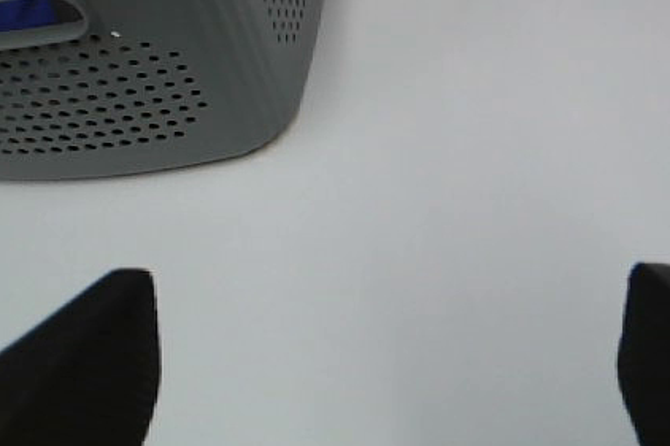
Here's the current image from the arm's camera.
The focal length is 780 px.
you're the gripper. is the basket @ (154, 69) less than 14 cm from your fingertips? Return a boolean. false
